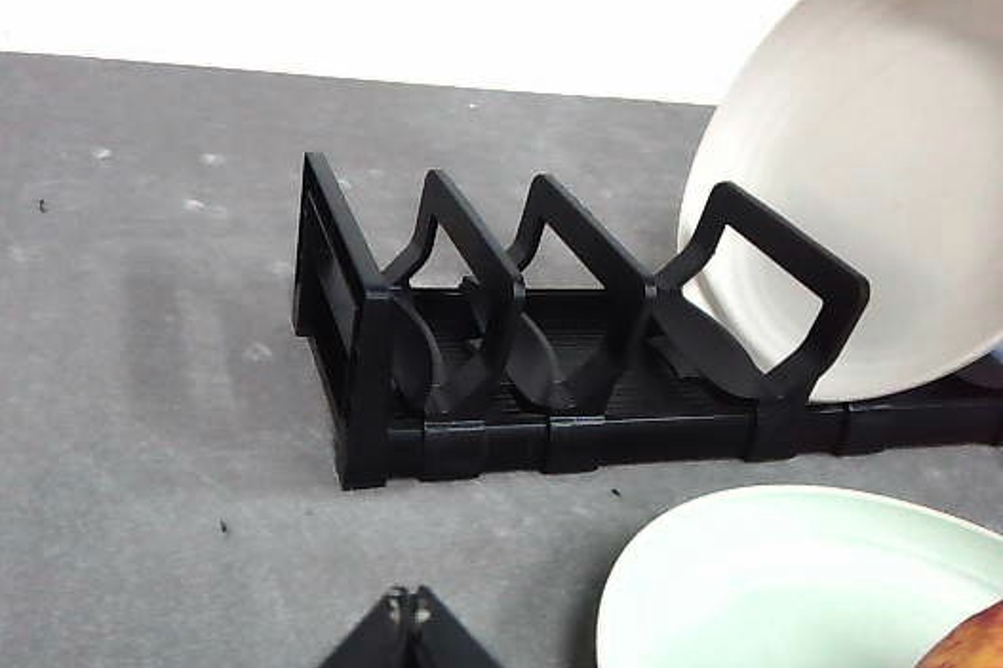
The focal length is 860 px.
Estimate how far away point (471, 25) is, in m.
0.724
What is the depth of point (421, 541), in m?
0.293
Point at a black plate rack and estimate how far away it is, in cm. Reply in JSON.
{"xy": [476, 375], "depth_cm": 31.3}
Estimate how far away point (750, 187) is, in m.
0.421
